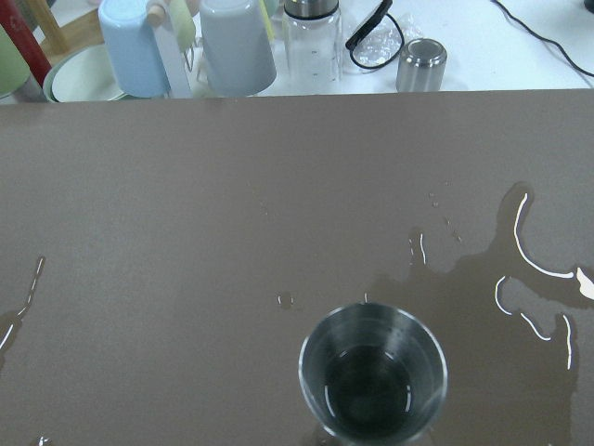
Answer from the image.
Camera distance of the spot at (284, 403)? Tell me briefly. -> It's about 24.6 centimeters away.
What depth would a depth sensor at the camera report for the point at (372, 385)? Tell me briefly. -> It's roughly 16.6 centimeters from the lens.
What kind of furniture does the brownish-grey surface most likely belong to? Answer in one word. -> Table
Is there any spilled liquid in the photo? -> Yes, there is.
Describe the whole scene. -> A round, dark grey cup stands near the front of a smooth brownish-grey surface with puddles and drops of clear liquid on it. Behind it, a white area holds a light blue container, a grey one, a clear bottle, a small metallic cylinder and a black cable.
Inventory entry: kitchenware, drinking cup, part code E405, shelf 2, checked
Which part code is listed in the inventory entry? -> The part code listed is E405.
